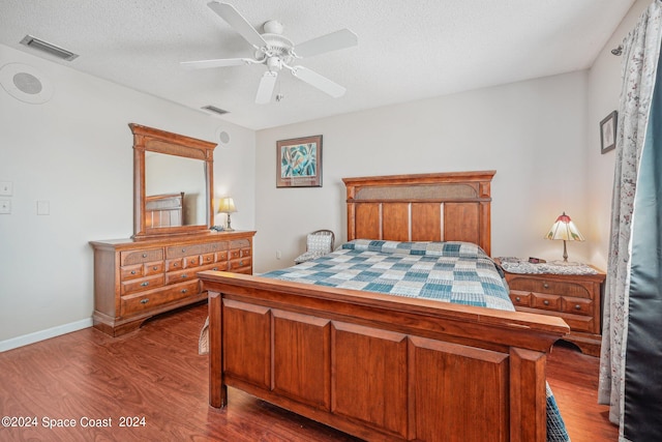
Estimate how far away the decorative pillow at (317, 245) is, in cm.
406.6
